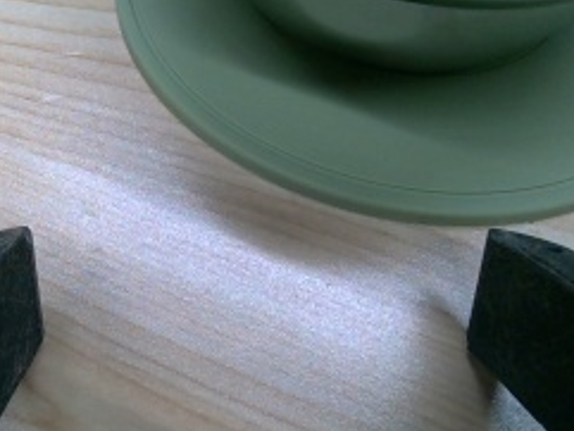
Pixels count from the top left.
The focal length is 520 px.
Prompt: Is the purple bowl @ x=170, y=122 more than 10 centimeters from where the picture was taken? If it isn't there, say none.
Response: none

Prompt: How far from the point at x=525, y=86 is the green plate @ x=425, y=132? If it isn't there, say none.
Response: 3.0 centimeters

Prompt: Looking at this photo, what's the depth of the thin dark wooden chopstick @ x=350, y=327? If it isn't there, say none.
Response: none

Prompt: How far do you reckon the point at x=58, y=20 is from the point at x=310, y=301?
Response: 10.1 centimeters

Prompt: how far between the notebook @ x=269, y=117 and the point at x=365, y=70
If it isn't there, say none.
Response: none

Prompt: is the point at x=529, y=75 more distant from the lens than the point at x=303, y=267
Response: yes

